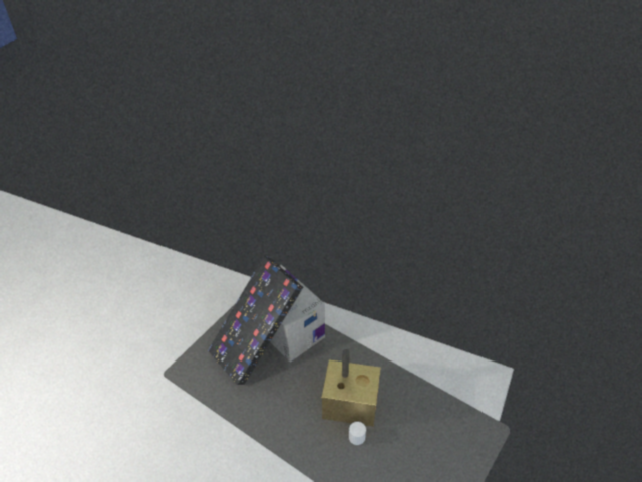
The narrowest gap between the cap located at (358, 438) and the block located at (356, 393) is 10 millimetres.
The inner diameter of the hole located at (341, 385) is 13 millimetres.
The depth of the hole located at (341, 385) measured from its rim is 14 millimetres.
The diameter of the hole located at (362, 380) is 23 millimetres.
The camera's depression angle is 44°.
